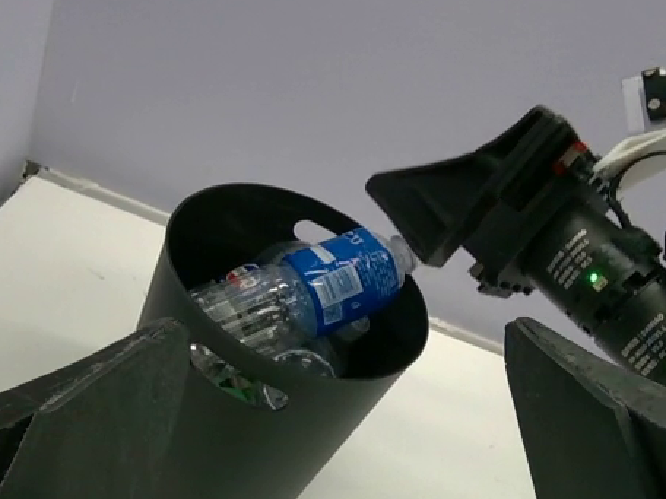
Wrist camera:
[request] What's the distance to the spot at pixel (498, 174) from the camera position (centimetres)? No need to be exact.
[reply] about 29cm
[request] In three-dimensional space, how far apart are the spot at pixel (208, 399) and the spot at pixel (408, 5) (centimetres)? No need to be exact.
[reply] about 50cm
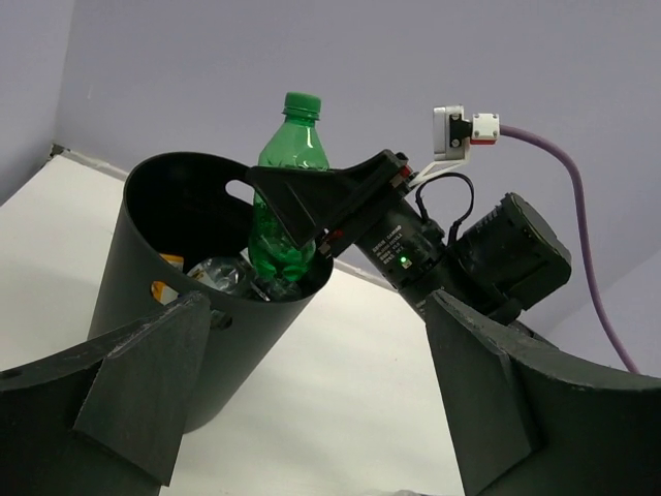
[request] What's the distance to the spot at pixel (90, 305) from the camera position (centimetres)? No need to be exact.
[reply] about 50cm
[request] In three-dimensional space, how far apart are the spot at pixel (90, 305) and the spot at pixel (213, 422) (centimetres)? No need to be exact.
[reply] about 21cm
